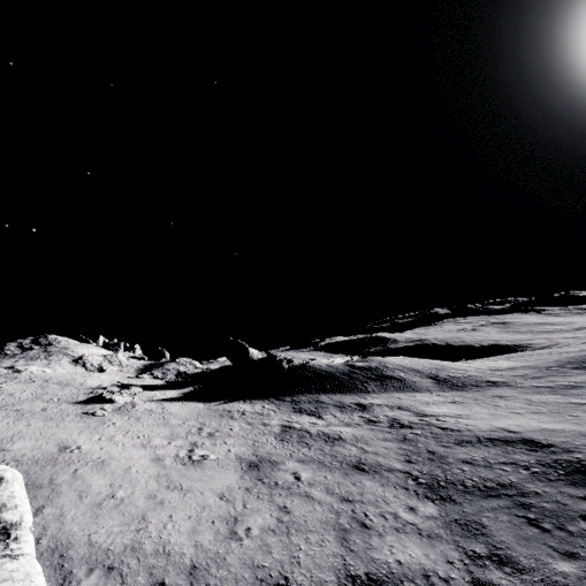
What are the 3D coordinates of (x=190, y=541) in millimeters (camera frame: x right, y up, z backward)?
(-2773, -6680, -9785)

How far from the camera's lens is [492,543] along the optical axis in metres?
9.12

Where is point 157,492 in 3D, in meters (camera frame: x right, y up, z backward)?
(-4.75, -6.96, -12.59)

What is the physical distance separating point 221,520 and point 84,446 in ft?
31.4

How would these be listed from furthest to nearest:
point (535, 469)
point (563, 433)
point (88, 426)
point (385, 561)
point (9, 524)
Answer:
point (88, 426) > point (563, 433) > point (535, 469) > point (9, 524) > point (385, 561)

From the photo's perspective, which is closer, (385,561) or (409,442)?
(385,561)

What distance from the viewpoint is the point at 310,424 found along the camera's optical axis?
2205cm

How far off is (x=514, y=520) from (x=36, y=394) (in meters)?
29.6

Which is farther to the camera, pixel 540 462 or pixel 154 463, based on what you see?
pixel 154 463

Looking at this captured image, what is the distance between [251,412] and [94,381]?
56.4 feet

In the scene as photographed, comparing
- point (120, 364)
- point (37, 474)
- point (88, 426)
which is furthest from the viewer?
point (120, 364)

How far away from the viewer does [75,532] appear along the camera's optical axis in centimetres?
1008

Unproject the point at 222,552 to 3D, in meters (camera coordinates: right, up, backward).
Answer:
(-1.82, -6.61, -9.37)

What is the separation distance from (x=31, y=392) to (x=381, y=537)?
91.1 ft

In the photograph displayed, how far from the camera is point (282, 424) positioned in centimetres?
2233

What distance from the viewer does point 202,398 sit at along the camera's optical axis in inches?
1148

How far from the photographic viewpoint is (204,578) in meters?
8.49

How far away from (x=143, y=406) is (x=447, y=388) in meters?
22.0

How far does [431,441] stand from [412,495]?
571 centimetres

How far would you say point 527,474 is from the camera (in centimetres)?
1233

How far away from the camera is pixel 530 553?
8.59 metres

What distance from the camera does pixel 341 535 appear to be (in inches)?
389

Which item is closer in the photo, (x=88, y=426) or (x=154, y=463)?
(x=154, y=463)
